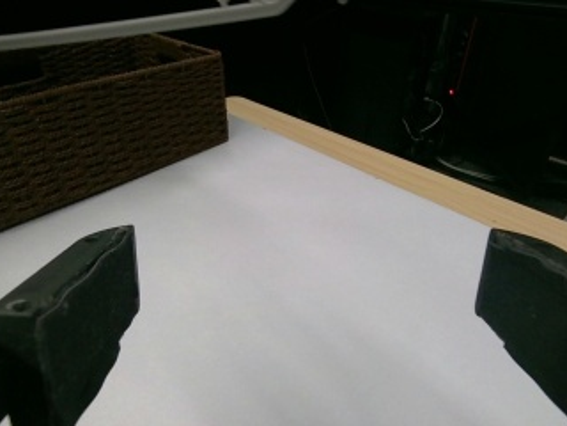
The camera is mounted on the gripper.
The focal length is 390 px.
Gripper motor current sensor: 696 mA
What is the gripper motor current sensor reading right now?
The gripper motor current sensor reads 696 mA.
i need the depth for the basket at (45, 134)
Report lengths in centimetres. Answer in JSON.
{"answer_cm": 37.3}
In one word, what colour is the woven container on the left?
Brown
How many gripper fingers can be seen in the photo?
Two fingers
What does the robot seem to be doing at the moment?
No clear task is under way; the open gripper is just held over a mostly bare white surface.
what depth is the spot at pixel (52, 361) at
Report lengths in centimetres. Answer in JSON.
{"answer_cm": 6.0}
